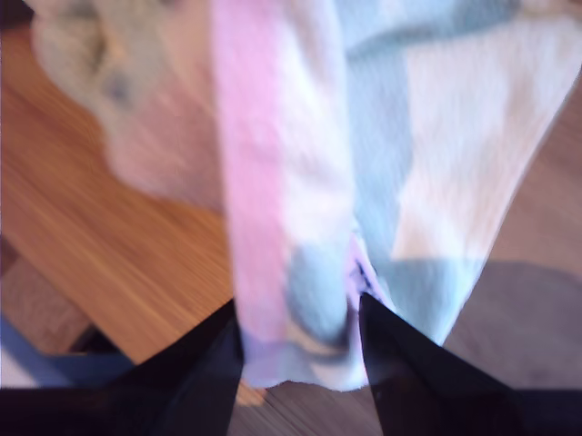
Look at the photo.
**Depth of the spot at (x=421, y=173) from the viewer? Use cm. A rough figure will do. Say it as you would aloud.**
seventeen centimetres

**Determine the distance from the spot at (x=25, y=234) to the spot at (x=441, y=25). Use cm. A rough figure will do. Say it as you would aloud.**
twenty centimetres

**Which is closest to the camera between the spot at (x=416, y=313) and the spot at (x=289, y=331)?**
the spot at (x=289, y=331)

